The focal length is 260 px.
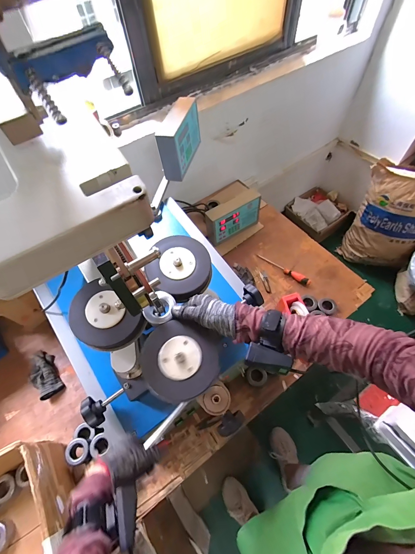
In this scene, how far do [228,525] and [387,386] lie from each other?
1.214 metres

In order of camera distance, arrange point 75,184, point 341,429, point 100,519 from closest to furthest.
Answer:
point 75,184, point 100,519, point 341,429

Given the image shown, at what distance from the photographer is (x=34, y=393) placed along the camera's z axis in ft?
2.739

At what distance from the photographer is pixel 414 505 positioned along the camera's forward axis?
0.266 meters

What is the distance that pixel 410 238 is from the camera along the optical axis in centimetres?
138.4

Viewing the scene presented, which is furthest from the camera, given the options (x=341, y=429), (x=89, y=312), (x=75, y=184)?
(x=341, y=429)

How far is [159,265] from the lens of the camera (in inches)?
20.44

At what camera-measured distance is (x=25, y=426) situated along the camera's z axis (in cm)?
78.7

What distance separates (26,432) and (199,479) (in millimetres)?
801

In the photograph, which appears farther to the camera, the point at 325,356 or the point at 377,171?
the point at 377,171

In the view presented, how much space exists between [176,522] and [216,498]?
0.381 meters

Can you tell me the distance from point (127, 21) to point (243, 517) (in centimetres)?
172.3

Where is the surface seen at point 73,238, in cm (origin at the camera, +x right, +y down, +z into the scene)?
(-8.2, -2.3, 15.8)

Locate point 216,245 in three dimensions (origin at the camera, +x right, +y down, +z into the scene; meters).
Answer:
(0.038, -0.132, 1.072)

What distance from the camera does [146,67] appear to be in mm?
790

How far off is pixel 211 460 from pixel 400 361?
3.955 feet

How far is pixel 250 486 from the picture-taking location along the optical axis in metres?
1.189

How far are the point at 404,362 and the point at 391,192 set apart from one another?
1.293 m

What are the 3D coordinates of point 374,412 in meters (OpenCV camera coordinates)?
(0.447, 0.361, 0.695)

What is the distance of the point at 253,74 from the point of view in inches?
39.30

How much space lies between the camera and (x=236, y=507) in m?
1.071

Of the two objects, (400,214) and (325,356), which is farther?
(400,214)

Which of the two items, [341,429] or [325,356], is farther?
[341,429]
